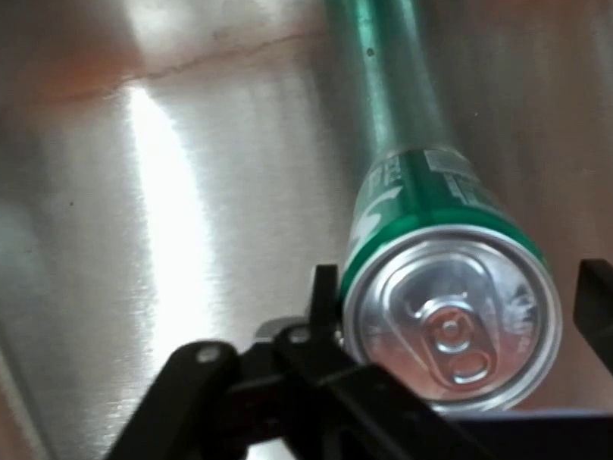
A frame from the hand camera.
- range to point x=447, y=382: 137 mm
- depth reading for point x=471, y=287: 130 mm
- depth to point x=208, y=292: 243 mm
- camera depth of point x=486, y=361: 134 mm
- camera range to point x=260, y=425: 118 mm
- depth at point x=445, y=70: 205 mm
